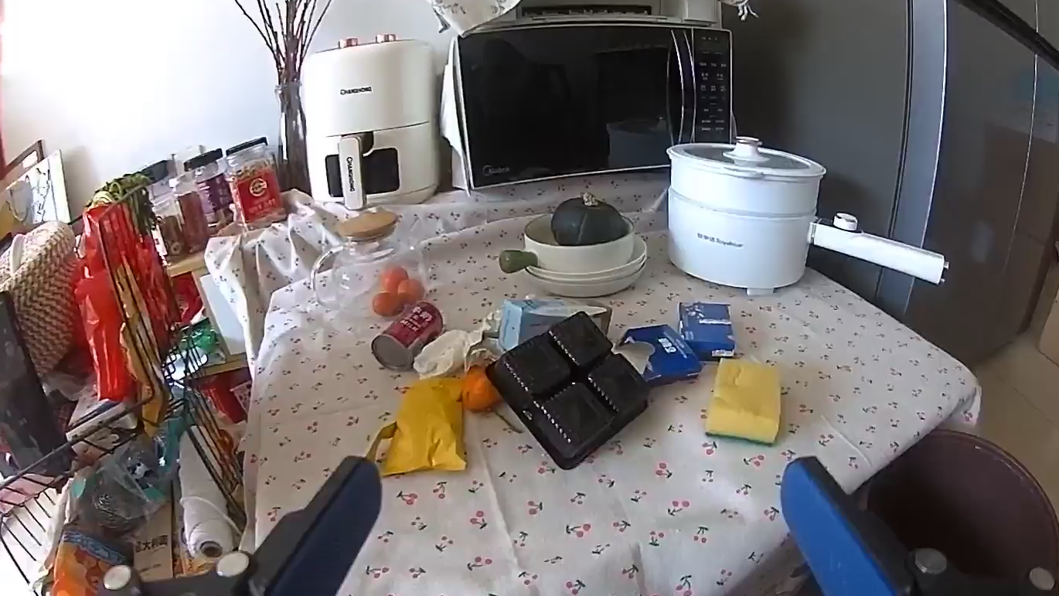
does moving the yellow wrapper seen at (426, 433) to the small orange seen at (387, 304) mean bringing it closer to the camera or farther from the camera? farther
Can you tell me if the small orange seen at (387, 304) is right or left of the dark green squash in this shot? left
Vertically in the image, from the dark green squash to the yellow wrapper: up or down? down
